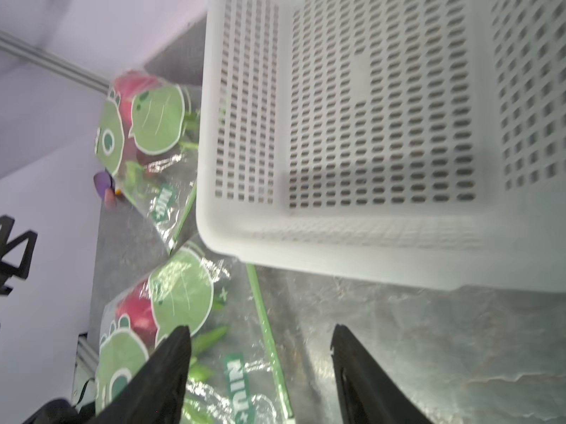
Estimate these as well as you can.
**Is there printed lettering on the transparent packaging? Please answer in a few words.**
Yes, there is printed lettering.

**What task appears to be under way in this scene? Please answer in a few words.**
Possibly placing packages into a basket

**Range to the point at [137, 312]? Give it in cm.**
34.6 centimetres

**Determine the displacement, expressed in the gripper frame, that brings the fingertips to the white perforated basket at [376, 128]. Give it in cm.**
11.5 centimetres right; 4.6 centimetres up; 18.2 centimetres forward

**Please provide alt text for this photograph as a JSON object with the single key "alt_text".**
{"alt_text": "A wrist-camera view of a white perforated plastic basket on a grey surface, beside two clear plastic packages with green and red printed designs, with dark gripper fingers at the lower edge."}

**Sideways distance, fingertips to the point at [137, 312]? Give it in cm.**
17.9 centimetres left

